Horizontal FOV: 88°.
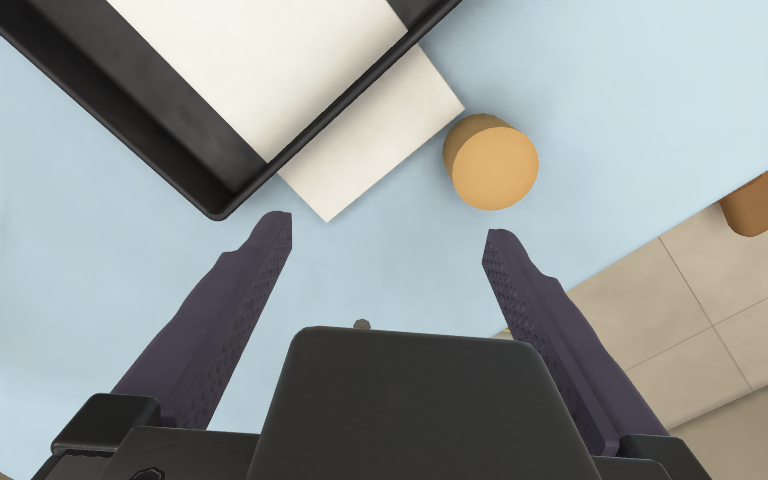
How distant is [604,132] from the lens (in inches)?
11.92

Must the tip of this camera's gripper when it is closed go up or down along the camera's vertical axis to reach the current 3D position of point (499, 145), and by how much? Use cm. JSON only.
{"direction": "up", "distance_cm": 5.7}

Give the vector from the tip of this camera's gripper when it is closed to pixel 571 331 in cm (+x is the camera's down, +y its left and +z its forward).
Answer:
(2.5, -4.7, -6.3)

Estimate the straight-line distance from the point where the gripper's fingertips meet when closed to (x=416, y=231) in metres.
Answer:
0.174

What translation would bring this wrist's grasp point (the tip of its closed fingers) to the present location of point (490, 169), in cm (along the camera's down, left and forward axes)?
(-4.4, -6.5, 8.4)

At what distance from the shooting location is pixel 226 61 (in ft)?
0.909

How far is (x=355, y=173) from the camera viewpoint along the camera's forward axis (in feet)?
1.020

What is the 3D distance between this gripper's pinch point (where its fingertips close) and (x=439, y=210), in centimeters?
17.1

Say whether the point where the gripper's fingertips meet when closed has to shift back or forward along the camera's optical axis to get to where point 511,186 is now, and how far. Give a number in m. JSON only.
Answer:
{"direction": "forward", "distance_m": 0.089}

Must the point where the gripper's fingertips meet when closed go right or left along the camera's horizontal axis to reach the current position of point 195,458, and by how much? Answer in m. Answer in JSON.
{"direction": "left", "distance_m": 0.028}

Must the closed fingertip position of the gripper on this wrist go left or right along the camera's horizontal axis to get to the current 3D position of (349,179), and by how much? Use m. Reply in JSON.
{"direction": "left", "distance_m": 0.029}

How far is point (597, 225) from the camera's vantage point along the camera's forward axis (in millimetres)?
336

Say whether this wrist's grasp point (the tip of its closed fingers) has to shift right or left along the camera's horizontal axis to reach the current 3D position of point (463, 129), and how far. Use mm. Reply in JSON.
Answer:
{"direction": "right", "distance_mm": 53}

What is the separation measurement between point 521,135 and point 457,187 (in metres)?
0.050

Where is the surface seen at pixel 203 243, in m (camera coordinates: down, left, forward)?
(0.003, 0.157, 0.348)

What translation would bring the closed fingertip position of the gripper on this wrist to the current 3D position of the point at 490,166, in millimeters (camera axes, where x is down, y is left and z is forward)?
(-46, -65, 84)

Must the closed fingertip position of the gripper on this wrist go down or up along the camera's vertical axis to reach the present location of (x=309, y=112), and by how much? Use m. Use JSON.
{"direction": "up", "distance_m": 0.092}

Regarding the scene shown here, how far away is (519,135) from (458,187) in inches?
1.92

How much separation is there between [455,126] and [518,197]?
0.240 feet

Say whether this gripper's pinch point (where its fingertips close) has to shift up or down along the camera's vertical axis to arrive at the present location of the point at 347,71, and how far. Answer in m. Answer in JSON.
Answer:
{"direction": "up", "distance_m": 0.117}
